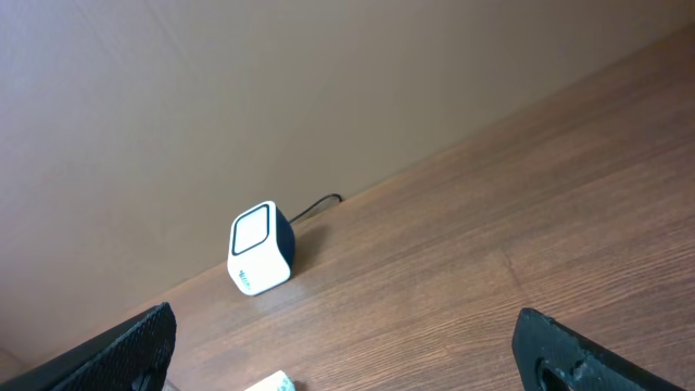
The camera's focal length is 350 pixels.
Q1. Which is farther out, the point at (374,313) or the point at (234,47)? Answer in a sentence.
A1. My answer is the point at (234,47).

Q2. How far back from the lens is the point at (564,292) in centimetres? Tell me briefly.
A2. Maybe 27.4 centimetres.

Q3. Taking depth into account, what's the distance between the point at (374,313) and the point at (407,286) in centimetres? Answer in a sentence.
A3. I get 4.5 centimetres.

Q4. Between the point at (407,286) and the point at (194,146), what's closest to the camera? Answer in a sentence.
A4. The closer one is the point at (407,286).

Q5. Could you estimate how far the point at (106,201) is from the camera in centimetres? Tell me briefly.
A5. Maybe 65.5 centimetres.

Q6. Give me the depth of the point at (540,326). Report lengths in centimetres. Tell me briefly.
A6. 8.3 centimetres or so.

